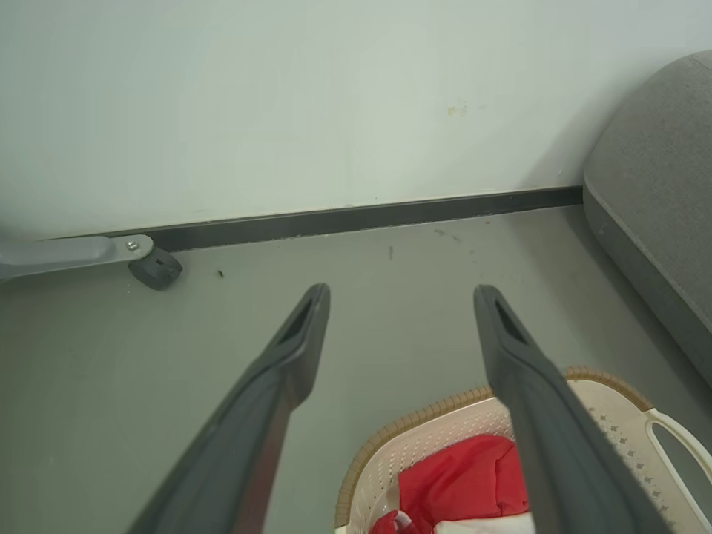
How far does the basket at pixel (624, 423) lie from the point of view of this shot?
12.4 inches.
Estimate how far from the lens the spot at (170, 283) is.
21.4 inches.
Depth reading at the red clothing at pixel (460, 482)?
13.6 inches.
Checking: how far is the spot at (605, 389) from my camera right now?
12.6 inches.
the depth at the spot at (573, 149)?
23.0 inches.
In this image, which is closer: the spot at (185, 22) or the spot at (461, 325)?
The spot at (185, 22).
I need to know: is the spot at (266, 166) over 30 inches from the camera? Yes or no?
No.
